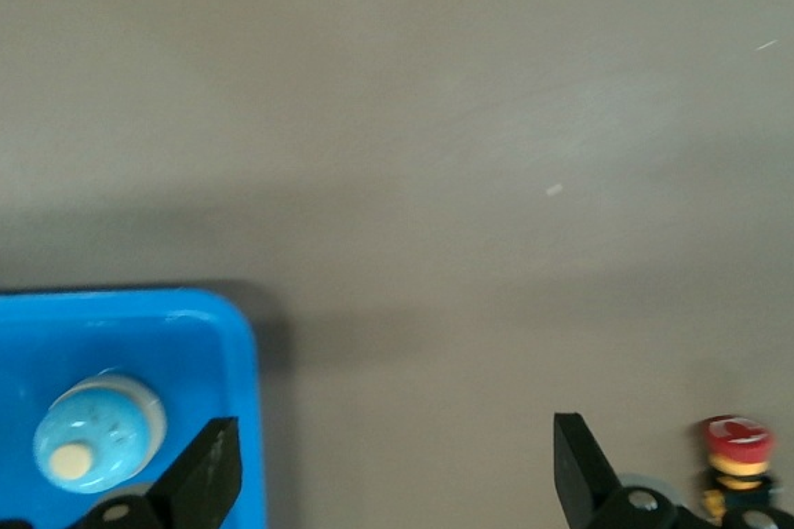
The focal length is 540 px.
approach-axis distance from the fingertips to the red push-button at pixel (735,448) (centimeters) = 16.4
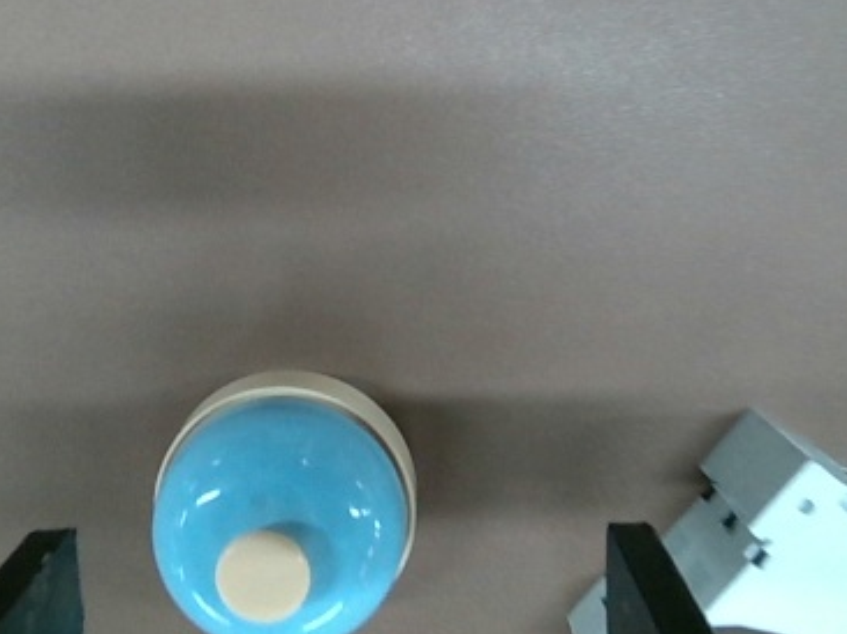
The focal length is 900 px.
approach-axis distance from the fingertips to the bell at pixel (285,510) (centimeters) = 2.6
